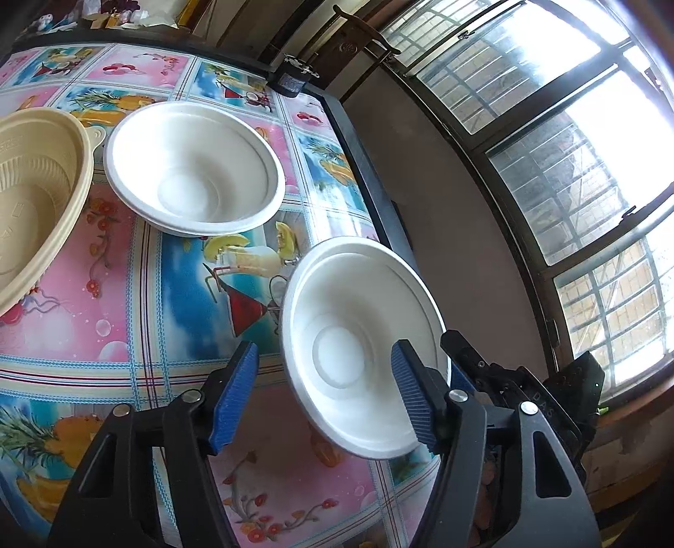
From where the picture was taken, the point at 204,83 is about 9.4in away.
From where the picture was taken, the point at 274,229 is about 8.3in away.
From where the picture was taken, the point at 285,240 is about 8.4in away.
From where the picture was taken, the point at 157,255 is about 5.6in away.
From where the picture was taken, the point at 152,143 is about 5.6in away.
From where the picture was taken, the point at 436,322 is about 7.8in away.
